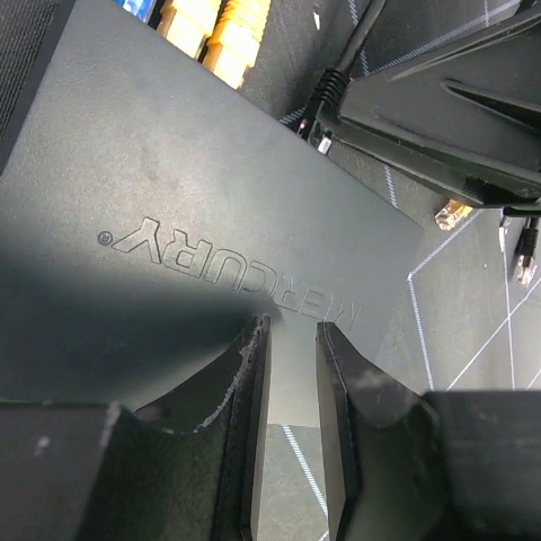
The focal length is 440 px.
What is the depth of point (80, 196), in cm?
10.7
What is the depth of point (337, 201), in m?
0.165
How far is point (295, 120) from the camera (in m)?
0.175
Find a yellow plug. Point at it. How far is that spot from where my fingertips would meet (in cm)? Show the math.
Where the fingertips would meet: pixel (292, 327), depth ≈ 14.9 cm
Yellow plug: pixel (234, 44), depth ≈ 13.4 cm
Forward = object depth - fingertip depth = 13.4 - 14.9 = -1.5 cm
Right of the fingertips ≈ -1.7 cm
Down from the fingertips ≈ -8.8 cm
Straight-line distance = √(forward² + right² + down²) = √((-1.5)² + (-1.7)² + (-8.8)²) = 9.1 cm
